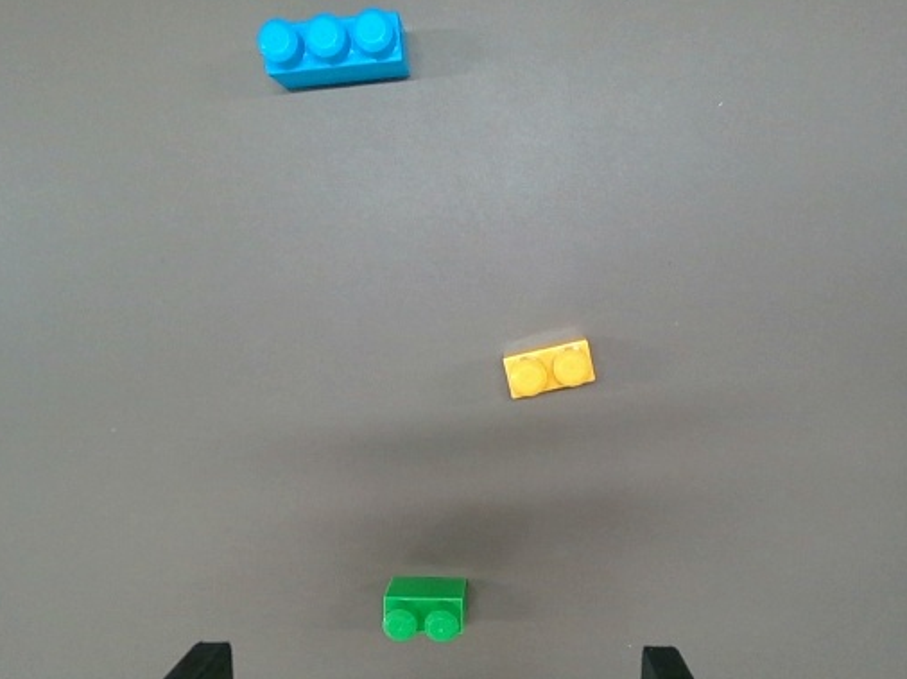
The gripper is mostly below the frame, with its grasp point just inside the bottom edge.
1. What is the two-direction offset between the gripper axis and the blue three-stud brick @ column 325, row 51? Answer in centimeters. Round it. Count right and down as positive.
[-10, -27]
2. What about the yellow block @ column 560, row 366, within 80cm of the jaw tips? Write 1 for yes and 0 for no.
1
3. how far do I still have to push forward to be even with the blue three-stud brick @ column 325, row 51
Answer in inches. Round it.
12
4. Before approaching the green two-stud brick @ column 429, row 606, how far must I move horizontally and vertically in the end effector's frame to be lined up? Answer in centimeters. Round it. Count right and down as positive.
[-3, 13]
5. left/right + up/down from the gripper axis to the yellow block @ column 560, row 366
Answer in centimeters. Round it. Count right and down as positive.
[6, -6]
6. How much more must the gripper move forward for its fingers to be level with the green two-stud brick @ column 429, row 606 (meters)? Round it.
0.36
